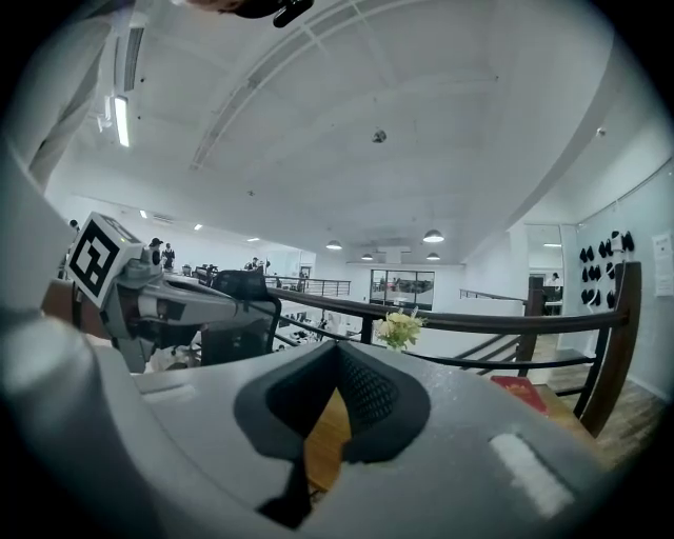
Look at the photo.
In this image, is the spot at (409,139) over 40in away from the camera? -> yes
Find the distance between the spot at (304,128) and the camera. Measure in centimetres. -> Its depth is about 213.7cm.
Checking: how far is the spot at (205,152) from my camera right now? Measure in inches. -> It's about 87.8in away.
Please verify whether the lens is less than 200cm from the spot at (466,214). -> no
